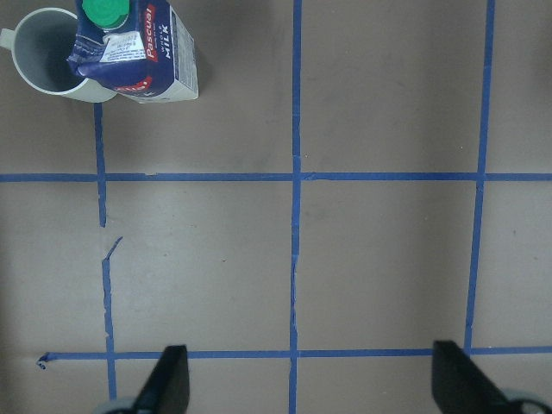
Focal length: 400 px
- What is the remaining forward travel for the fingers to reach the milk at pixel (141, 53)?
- 15.8 cm.
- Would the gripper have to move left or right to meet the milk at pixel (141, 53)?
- Left.
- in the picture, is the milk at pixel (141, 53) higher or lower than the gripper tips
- Higher.
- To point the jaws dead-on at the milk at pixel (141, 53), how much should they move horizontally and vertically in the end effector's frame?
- 11.4 cm left, then 15.6 cm up.
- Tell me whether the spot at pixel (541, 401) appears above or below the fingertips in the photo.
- Below.
